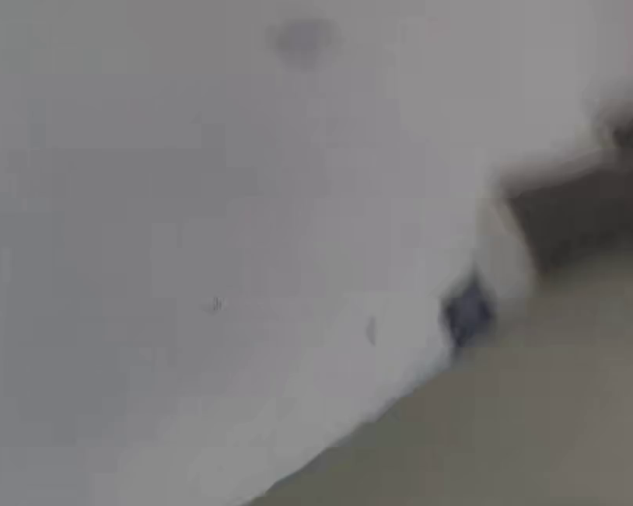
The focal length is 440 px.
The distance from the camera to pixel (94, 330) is 97 cm.
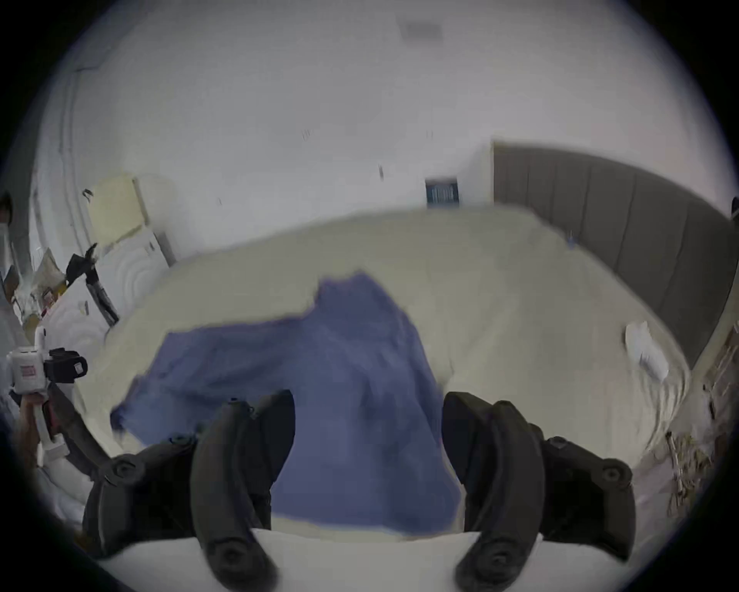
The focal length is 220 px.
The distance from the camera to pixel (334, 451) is 22 cm.
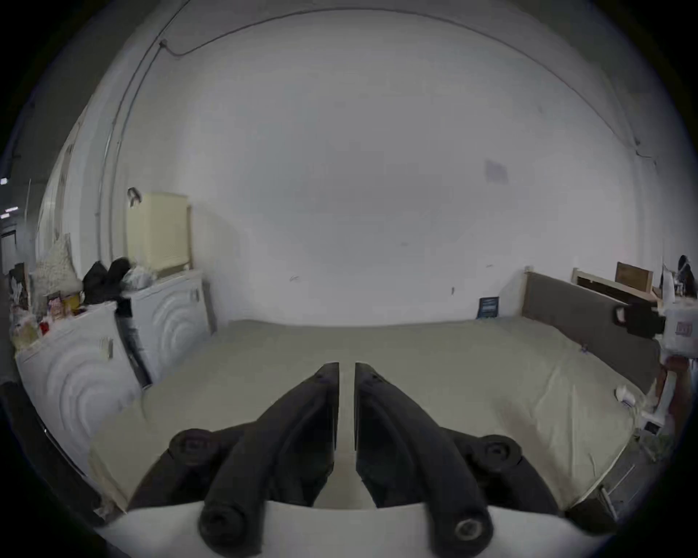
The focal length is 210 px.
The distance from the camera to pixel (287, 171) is 106 cm.
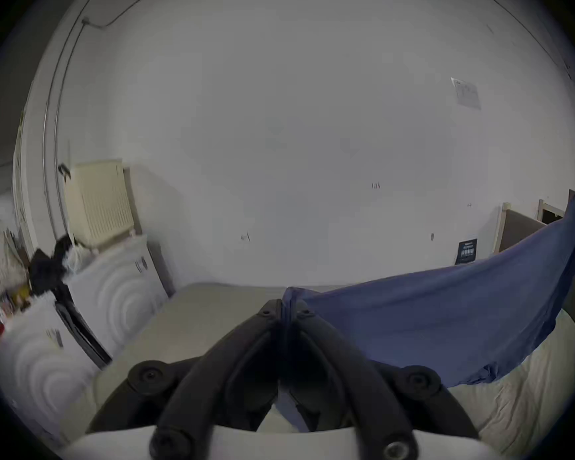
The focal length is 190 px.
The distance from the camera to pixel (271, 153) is 78 cm.
